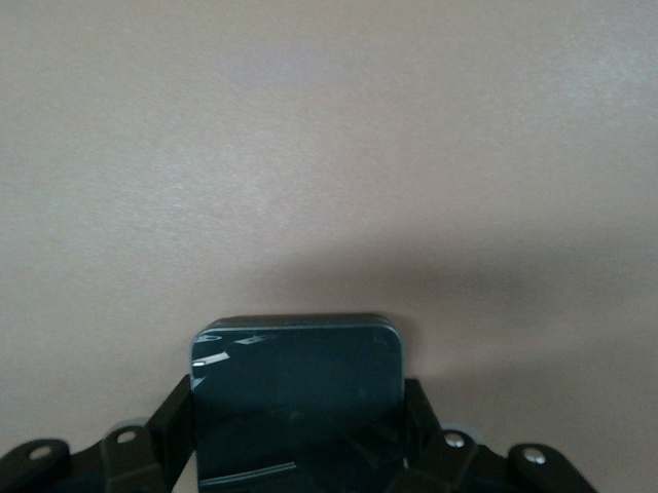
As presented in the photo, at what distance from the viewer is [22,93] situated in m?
0.155

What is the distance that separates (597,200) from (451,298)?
6.6 centimetres

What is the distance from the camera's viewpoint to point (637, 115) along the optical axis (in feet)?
0.481

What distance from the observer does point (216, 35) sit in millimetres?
152

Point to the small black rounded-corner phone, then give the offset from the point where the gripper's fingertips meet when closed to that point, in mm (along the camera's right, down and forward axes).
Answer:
[297, 394], offset (-1, -10, -29)

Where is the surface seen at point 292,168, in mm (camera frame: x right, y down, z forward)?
(-15, -30, 152)

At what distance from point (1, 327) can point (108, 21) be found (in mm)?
129

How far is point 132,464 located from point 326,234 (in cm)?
9.4

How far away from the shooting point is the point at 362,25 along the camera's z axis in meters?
0.150

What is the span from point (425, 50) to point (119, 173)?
0.127 metres

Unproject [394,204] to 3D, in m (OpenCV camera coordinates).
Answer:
(0.024, -0.016, 0.151)

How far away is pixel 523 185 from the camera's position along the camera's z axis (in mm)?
149

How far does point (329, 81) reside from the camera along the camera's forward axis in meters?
0.151

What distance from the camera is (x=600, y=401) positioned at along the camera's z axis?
0.150 metres

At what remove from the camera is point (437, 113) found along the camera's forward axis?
0.150 meters
